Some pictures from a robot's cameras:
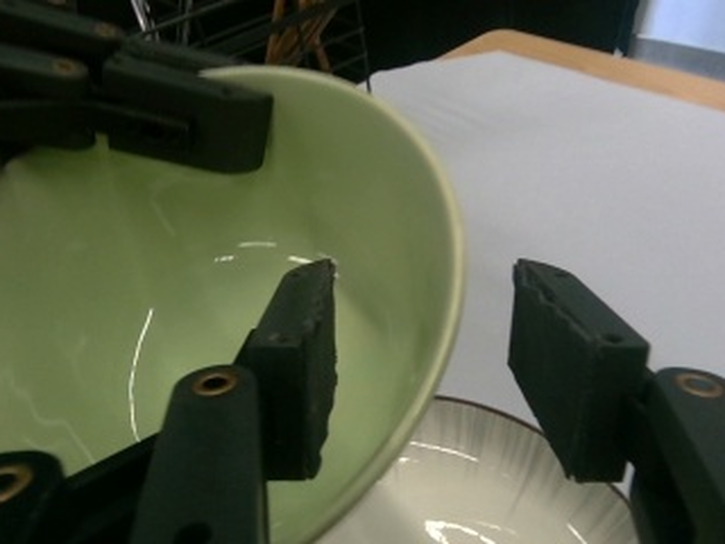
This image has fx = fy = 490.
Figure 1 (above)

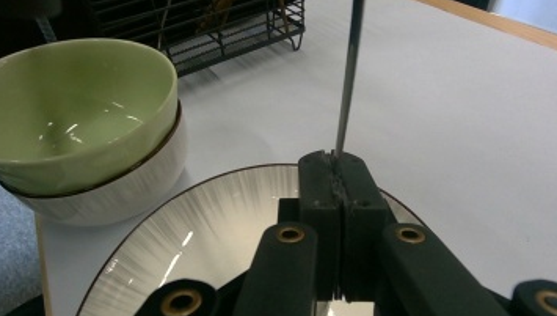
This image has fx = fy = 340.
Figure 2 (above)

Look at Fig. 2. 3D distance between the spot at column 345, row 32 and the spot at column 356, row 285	15.9 inches
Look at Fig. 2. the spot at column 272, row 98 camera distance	13.5 inches
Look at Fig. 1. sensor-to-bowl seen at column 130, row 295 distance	5.3 inches
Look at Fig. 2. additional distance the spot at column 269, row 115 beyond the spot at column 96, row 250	3.4 inches
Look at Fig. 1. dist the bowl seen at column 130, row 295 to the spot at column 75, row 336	0.7 inches
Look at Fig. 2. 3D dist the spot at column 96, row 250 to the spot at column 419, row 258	9.1 inches
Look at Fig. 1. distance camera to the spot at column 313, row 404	2.8 inches
